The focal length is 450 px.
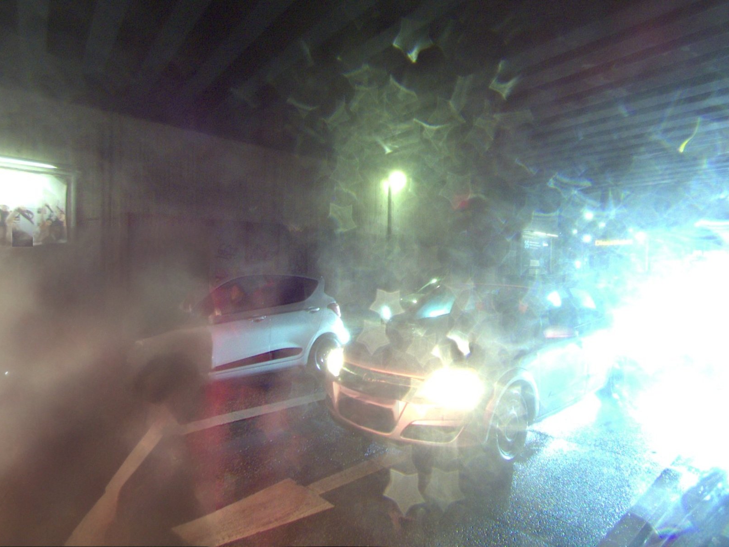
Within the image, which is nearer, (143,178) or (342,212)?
(143,178)

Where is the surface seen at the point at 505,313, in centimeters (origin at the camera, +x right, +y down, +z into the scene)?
(191, 52, 630)

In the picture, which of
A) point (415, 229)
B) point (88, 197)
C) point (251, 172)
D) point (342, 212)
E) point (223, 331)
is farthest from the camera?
point (415, 229)

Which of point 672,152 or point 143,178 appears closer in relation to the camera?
point 143,178

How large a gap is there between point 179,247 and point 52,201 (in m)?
2.90

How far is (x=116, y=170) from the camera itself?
10013 mm

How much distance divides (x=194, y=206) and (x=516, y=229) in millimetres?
17514

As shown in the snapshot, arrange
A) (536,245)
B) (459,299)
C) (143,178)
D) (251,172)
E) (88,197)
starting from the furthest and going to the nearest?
1. (536,245)
2. (251,172)
3. (143,178)
4. (88,197)
5. (459,299)

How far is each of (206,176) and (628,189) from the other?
65.7 ft

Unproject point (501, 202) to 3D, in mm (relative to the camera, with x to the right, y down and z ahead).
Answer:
(6717, -3375, 22712)

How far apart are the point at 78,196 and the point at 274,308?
21.5ft

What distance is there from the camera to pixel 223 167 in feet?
39.0

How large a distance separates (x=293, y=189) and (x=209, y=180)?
2765mm

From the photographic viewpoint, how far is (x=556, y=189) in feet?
75.6

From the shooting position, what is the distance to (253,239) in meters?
12.6

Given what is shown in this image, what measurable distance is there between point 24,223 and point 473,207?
55.9 feet

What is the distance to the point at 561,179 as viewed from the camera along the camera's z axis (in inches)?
788

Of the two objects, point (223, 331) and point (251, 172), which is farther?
point (251, 172)

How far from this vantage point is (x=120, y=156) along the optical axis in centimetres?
1004

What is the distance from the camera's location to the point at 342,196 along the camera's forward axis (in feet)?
49.4

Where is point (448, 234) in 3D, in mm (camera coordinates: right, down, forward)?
(3522, -1604, 19485)

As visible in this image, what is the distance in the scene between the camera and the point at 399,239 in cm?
1719

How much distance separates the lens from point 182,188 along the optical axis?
11.1 meters
